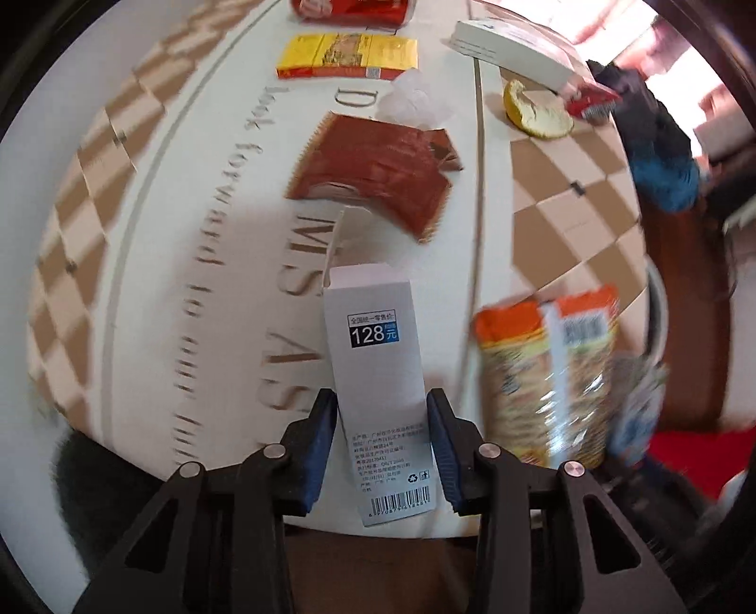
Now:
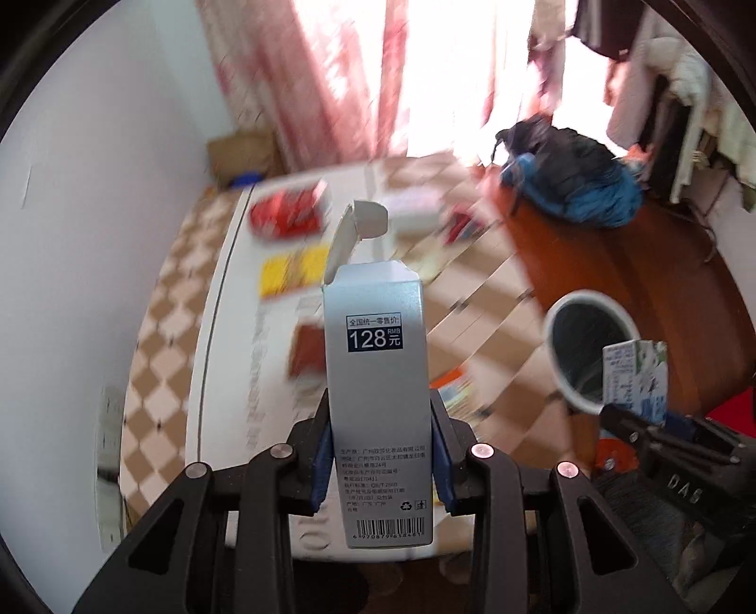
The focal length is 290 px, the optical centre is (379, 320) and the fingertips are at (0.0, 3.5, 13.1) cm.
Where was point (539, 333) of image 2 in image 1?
[644, 276]
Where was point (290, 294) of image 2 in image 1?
[327, 76]
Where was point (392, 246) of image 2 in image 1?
[497, 76]
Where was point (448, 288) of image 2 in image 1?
[564, 162]
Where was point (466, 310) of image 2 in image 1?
[583, 199]
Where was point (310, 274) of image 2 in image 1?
[367, 60]
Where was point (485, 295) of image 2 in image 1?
[603, 195]
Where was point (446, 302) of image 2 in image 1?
[565, 175]
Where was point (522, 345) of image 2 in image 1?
[631, 279]
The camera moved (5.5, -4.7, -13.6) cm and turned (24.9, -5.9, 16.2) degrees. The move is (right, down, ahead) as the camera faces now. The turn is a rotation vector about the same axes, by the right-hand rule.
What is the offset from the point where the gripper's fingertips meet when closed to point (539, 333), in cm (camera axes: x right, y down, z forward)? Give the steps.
In image 1: (644, 276)
Lens distortion: too large to triangulate
Depth ~ 29.1 cm
Right of the camera ~ 18.0 cm
Down from the camera ~ 1.5 cm
Offset = (right, down, depth) - fingertips = (18.0, 1.5, 29.1) - (0.0, 3.5, 13.1) = (18.0, -2.0, 16.0) cm
Between the fingers? no
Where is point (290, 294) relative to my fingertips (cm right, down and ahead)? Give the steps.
In image 1: (327, 76)
Lens distortion: too large to triangulate
Depth ~ 34.6 cm
Right of the camera ~ -11.1 cm
Down from the camera ~ -3.2 cm
Offset = (right, down, depth) - fingertips = (-11.1, -3.2, 34.6) - (0.0, 3.5, 13.1) = (-11.1, -6.7, 21.5) cm
Between the fingers? no
